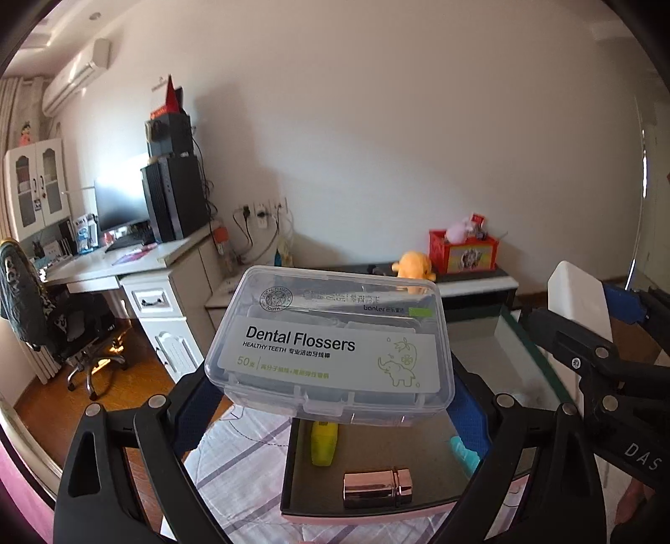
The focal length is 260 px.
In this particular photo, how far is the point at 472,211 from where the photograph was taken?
1252 millimetres

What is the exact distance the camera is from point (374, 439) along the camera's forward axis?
0.732ft

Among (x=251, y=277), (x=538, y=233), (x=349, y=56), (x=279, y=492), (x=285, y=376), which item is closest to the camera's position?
(x=285, y=376)

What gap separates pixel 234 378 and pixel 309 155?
124.7cm

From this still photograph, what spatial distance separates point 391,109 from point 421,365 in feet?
4.333

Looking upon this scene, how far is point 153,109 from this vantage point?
0.807 m

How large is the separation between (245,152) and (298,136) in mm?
280

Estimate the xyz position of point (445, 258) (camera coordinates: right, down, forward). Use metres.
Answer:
(0.559, -0.081, 1.150)

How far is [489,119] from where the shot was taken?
1028 mm

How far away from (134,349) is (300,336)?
2.019 metres

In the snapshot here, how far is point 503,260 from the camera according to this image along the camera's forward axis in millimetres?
1368

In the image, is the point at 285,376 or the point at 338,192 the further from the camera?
the point at 338,192

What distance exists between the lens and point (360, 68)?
965 millimetres

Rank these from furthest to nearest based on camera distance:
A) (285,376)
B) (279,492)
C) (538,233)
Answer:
1. (538,233)
2. (279,492)
3. (285,376)

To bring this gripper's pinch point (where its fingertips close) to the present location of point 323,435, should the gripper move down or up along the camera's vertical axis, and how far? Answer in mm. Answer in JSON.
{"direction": "down", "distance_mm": 123}

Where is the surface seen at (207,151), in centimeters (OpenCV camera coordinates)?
(-64.1, -65.2, 113.5)

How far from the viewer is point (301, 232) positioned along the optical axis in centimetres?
132.3

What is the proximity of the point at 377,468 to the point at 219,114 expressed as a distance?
1.464m

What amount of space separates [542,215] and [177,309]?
6.890 feet

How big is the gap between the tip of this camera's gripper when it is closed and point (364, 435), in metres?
0.169

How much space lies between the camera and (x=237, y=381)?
7.7 centimetres

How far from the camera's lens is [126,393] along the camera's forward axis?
1064 millimetres

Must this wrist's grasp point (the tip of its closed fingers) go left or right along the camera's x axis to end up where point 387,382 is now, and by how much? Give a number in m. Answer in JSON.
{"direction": "right", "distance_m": 0.019}

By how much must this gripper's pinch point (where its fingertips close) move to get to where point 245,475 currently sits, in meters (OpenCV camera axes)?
(-0.083, 0.165, 0.059)

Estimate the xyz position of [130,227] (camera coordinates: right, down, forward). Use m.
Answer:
(-1.220, -0.292, 1.221)

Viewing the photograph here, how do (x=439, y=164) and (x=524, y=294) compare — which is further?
(x=524, y=294)

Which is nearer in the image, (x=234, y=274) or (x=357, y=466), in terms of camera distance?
(x=357, y=466)
